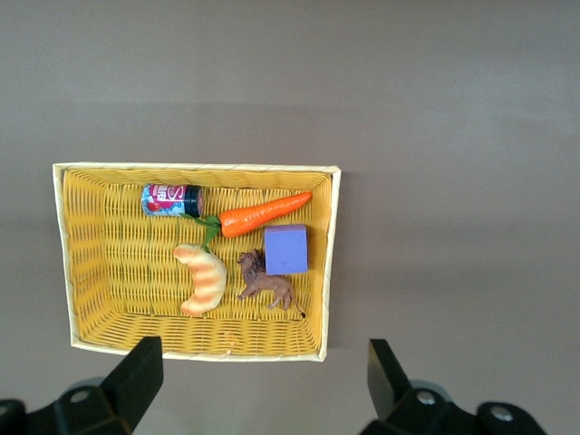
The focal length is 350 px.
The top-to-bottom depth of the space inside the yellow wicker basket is 61 millimetres.
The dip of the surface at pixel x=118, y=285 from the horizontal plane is 2°.
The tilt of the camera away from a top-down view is 11°.
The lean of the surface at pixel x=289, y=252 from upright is 89°.
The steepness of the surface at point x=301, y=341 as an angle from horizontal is 67°.
